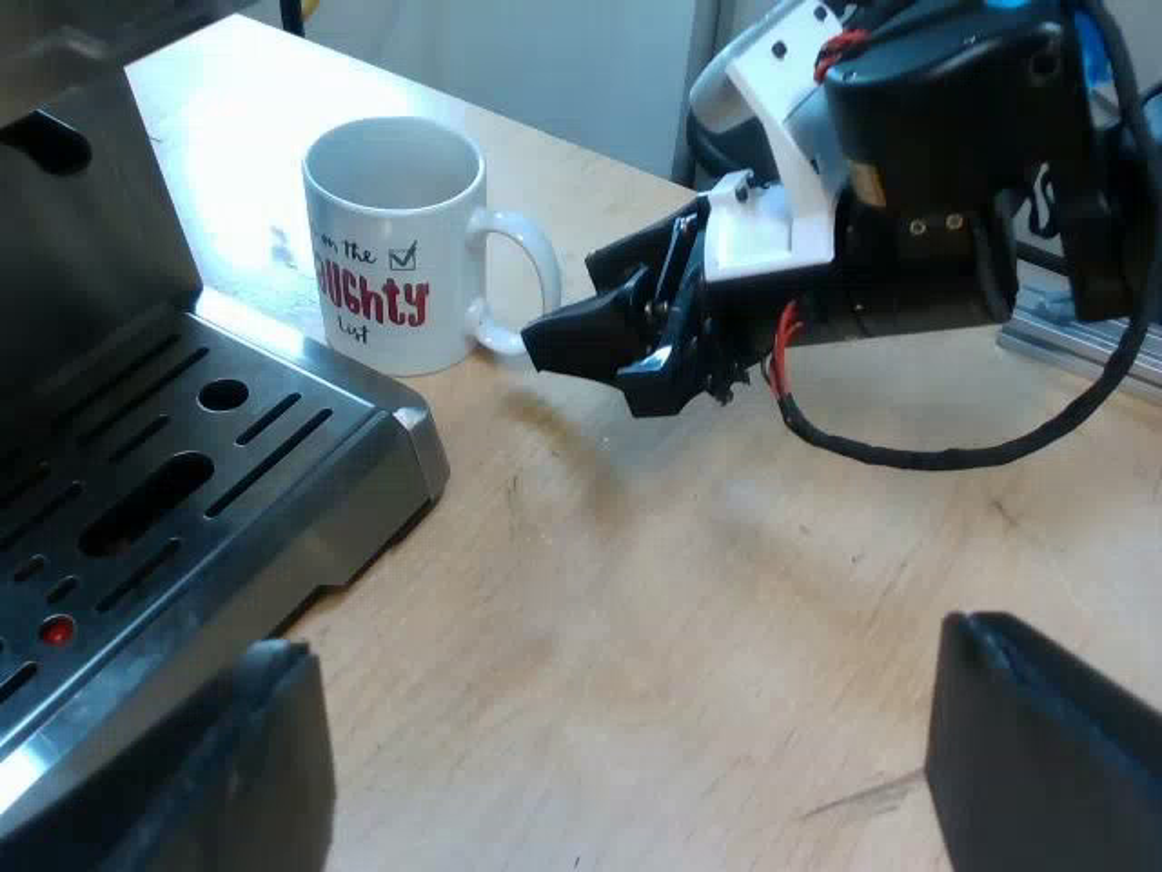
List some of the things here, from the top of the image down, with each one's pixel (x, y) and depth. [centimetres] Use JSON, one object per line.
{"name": "white mug", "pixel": [400, 217], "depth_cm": 46.5}
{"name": "silver espresso machine", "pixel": [180, 476], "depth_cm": 40.7}

